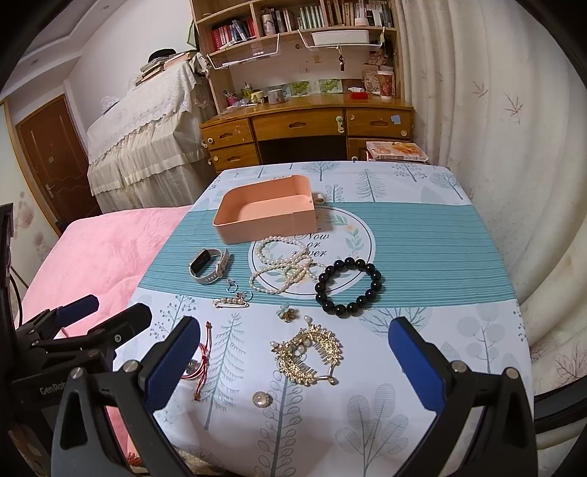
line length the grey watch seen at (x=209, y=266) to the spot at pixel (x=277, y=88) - 151.1 centimeters
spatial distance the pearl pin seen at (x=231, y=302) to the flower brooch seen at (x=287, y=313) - 8.2 centimeters
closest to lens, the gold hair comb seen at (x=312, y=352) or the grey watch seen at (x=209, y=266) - the gold hair comb
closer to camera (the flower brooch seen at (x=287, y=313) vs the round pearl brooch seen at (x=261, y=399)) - the round pearl brooch
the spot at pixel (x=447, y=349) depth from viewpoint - 19.6 centimeters
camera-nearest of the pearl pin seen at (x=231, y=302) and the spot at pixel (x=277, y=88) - the pearl pin seen at (x=231, y=302)
